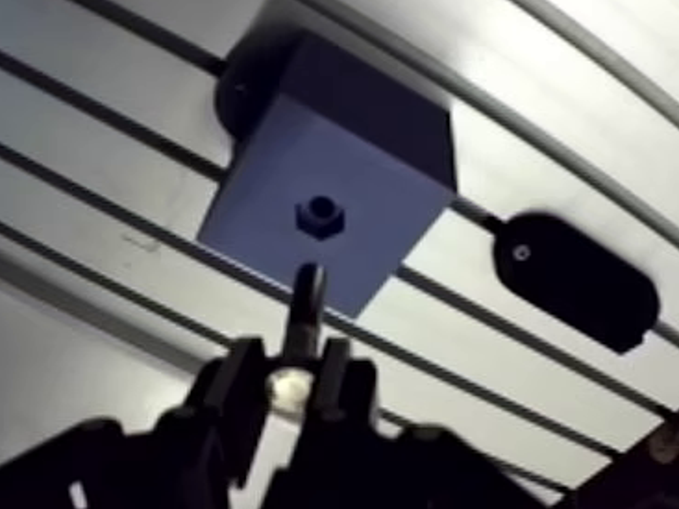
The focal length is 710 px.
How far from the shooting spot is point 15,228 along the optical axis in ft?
1.217

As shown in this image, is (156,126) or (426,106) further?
(156,126)

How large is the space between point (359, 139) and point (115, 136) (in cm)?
14.7

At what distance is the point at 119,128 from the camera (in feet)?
1.091

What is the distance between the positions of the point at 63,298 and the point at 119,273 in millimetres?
44

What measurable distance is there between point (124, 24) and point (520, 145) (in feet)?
0.623

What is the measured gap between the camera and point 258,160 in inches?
9.99

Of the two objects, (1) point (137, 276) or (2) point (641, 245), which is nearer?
(2) point (641, 245)

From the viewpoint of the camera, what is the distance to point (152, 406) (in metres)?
0.430

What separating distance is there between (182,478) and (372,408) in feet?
0.167

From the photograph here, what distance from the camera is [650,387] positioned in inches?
15.77

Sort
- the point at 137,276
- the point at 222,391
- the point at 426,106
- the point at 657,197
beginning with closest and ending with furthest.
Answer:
the point at 222,391, the point at 426,106, the point at 657,197, the point at 137,276

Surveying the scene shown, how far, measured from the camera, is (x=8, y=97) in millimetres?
324

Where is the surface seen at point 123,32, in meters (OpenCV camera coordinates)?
(-0.100, -0.101, 0.302)

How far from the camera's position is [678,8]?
267 millimetres

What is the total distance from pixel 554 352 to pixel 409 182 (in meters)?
0.192

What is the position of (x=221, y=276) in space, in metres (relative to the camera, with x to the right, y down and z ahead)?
(-0.064, 0.012, 0.379)

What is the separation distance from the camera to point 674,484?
2010mm

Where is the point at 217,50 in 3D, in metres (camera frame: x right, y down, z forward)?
(-0.055, -0.090, 0.304)

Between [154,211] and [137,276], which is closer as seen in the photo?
[154,211]

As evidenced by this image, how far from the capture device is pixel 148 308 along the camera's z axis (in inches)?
15.80

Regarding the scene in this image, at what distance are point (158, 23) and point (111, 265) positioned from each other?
0.472ft

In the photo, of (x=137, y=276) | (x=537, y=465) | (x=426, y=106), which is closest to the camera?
(x=426, y=106)
